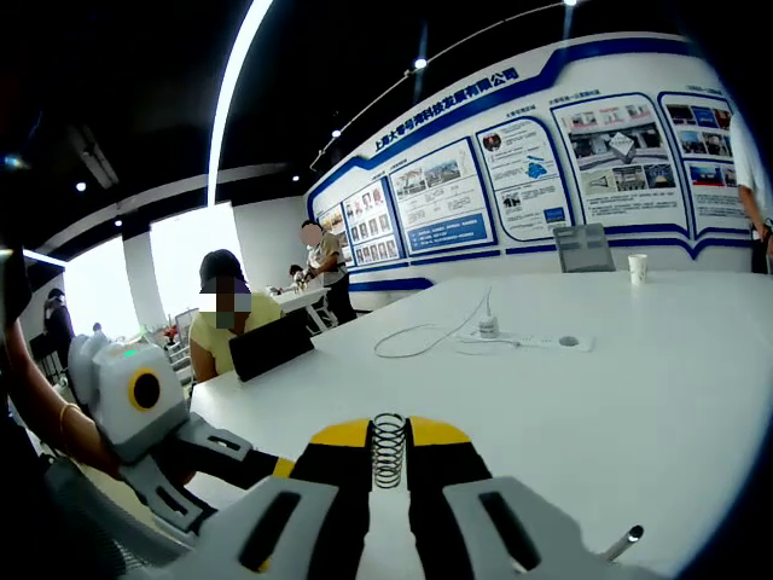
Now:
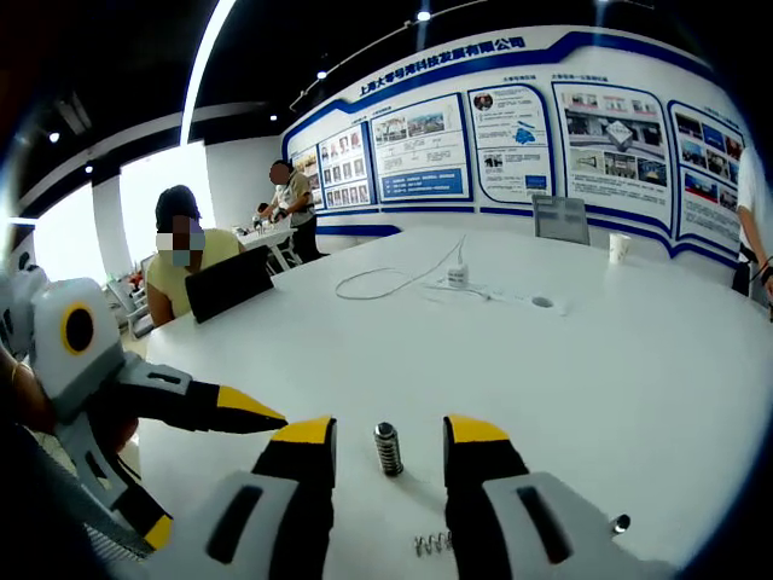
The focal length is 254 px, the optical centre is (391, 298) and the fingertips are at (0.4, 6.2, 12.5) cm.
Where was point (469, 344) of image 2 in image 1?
[502, 393]
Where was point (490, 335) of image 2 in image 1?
[521, 381]
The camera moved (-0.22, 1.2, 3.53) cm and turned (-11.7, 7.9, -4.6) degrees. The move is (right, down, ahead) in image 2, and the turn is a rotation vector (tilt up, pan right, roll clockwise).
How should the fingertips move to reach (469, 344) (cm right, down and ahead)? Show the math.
Same point in image 1: (502, 393)
Lens distortion: too large to triangulate
Depth ≈ 31.0 cm
Right of the camera ≈ 9.9 cm
Down from the camera ≈ 5.9 cm
Offset = (right, down, depth) - fingertips = (9.9, 5.9, 31.0) - (0.4, 6.2, 12.5) = (9.5, -0.3, 18.5) cm
Is that point where the fingertips would close? no
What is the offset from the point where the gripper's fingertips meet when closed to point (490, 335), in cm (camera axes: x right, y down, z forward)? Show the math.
Same point in image 1: (521, 381)
Lens distortion: too large to triangulate
Depth ≈ 32.2 cm
Right of the camera ≈ 13.4 cm
Down from the camera ≈ 4.9 cm
Offset = (right, down, depth) - fingertips = (13.4, 4.9, 32.2) - (0.4, 6.2, 12.5) = (13.0, -1.3, 19.7) cm
Is that point where the fingertips would close? no
